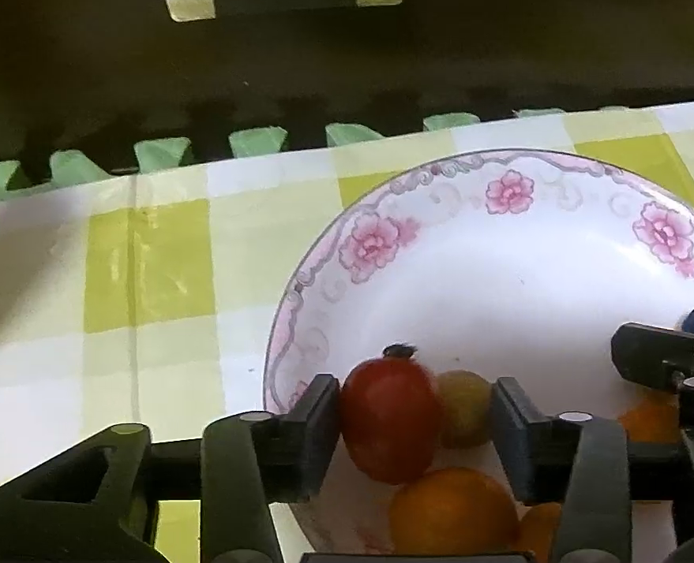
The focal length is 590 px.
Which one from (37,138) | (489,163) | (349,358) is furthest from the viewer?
(37,138)

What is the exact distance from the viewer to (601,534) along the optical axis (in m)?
0.07

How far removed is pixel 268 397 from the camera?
0.17 m

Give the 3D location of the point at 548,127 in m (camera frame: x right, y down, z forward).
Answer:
(0.096, -0.075, 0.267)

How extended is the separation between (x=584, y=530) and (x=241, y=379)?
0.16 meters

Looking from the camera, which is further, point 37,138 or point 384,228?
point 37,138

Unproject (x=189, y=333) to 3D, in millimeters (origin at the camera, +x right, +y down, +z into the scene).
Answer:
(-60, 20, 218)

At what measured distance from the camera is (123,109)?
0.26 metres

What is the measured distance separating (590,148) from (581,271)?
0.08 meters

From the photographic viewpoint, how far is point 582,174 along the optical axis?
0.22 metres

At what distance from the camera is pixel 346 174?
258mm

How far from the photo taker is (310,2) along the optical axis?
0.681 feet

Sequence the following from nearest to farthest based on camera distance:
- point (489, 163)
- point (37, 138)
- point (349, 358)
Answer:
point (349, 358)
point (489, 163)
point (37, 138)

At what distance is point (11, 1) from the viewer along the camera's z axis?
0.20 metres

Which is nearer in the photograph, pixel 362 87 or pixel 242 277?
pixel 242 277

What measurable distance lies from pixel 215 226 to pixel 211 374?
0.217 ft

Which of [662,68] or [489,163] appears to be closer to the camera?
[489,163]

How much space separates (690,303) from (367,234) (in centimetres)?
12.8

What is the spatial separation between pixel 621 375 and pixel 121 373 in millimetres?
177

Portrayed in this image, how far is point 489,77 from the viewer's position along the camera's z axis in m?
0.26

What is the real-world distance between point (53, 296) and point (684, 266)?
0.26 meters

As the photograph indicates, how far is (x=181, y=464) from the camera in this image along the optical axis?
9.7cm

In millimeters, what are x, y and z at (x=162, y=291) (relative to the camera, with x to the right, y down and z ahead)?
(-74, 4, 227)
